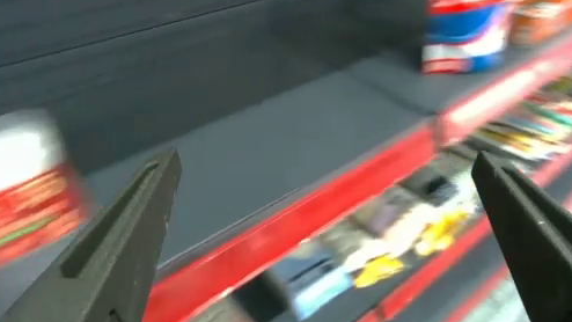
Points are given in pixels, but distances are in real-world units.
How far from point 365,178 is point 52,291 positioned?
31.9 centimetres

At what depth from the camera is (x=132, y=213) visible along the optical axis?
0.103m

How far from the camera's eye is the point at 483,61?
0.477 metres

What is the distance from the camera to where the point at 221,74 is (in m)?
0.517

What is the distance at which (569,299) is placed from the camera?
81 millimetres

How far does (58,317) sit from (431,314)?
1.194 metres

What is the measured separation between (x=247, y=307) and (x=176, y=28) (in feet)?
1.620

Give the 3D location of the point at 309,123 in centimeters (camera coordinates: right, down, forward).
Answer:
(2.6, -4.1, 41.9)

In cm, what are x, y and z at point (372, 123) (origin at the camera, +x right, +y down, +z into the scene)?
(9.4, -4.0, 41.1)

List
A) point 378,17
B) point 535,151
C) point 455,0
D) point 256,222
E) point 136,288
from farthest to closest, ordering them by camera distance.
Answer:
point 535,151, point 378,17, point 455,0, point 256,222, point 136,288

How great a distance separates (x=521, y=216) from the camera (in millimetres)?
100

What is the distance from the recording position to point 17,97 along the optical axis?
47.7 centimetres

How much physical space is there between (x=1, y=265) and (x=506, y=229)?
0.357m

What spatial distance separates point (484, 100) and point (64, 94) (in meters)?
0.524

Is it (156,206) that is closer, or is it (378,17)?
(156,206)

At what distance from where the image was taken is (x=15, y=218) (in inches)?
11.49

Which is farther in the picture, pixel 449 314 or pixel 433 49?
pixel 449 314

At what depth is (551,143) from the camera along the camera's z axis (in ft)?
3.344

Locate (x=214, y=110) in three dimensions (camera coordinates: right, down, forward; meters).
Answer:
(-0.082, -0.058, 0.448)

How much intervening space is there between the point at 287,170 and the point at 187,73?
0.247 meters

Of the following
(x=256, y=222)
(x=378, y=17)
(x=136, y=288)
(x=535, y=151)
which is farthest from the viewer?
(x=535, y=151)

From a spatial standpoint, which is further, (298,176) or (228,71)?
(228,71)

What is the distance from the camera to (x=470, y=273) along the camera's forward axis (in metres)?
1.177
